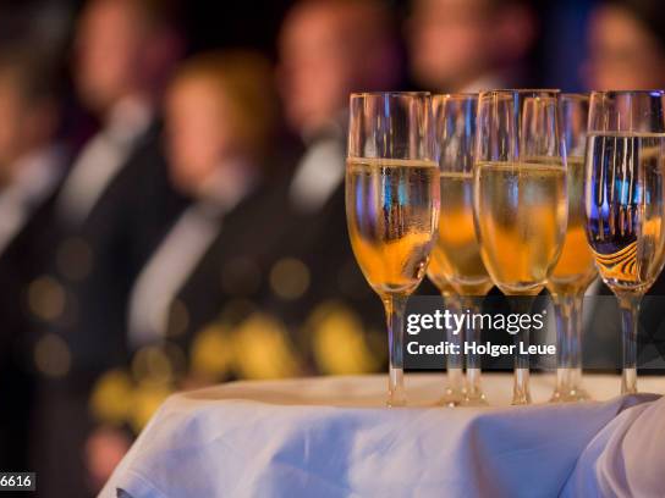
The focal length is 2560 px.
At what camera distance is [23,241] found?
915cm

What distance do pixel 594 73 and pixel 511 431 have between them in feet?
15.0

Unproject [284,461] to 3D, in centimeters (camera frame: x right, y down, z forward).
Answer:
(-3, 15, 181)

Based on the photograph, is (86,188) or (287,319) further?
(86,188)

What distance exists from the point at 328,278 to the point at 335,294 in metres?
0.10

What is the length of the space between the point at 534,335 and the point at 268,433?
0.97 ft

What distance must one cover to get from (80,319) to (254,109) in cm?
90

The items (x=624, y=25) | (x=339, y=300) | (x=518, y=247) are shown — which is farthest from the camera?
(x=339, y=300)

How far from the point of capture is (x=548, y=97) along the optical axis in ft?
6.29

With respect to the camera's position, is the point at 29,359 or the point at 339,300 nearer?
the point at 339,300

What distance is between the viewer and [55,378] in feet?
27.5

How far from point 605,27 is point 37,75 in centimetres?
426

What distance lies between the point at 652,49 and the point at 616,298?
11.1 ft

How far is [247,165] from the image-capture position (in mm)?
8116

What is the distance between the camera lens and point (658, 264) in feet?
6.23

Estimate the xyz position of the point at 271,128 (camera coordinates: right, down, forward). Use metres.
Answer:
(-0.20, -0.40, 8.48)

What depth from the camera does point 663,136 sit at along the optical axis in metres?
1.87

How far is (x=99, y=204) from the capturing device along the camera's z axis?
28.9ft

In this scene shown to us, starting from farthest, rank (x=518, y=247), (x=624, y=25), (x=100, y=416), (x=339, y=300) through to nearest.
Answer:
1. (x=100, y=416)
2. (x=339, y=300)
3. (x=624, y=25)
4. (x=518, y=247)

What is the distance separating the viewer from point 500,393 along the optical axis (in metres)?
2.38

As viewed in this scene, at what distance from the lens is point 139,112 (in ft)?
29.8

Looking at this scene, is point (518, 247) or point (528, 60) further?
point (528, 60)

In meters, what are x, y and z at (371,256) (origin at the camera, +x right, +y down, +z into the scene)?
(0.03, 0.01, 1.94)
